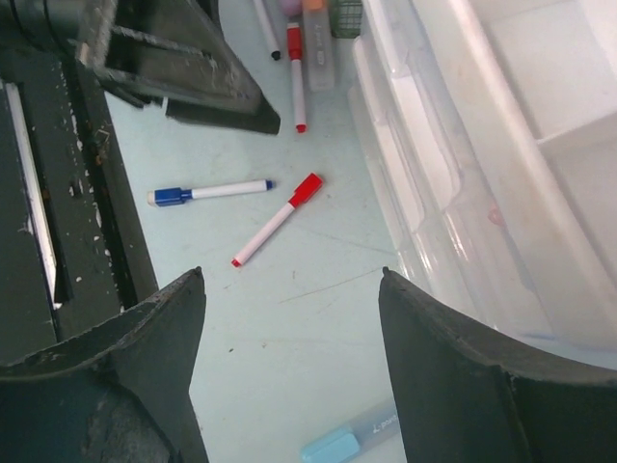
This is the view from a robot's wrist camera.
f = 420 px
The along-axis distance from the fingertips to the red-capped marker seen at (x=308, y=188) works out to 17.4 centimeters.
Depth-wise, along the approach, the blue-capped marker seen at (x=171, y=197) lies in front of the fingers by 17.3 centimeters.
Relative to the end effector, the blue-capped marker seen at (x=171, y=197) falls on the left.
In the photo, the red-capped marker seen at (x=308, y=188) is found to the right of the gripper.
